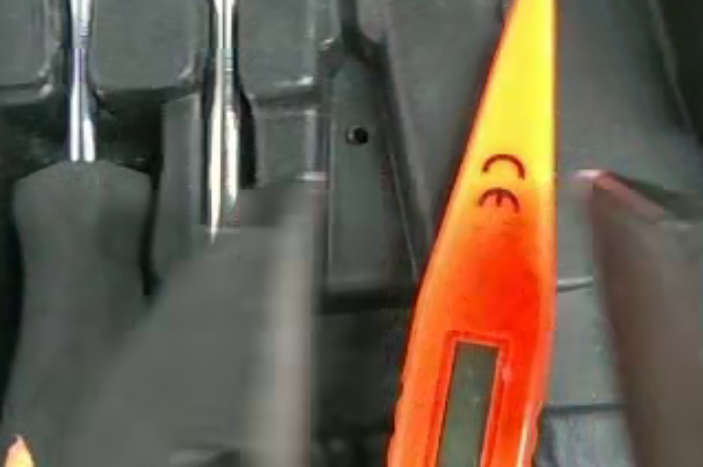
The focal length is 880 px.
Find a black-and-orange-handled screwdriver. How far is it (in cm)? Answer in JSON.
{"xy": [84, 208], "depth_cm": 12.2}
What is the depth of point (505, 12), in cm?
13.6
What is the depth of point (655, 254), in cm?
10.0
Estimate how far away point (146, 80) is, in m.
0.129
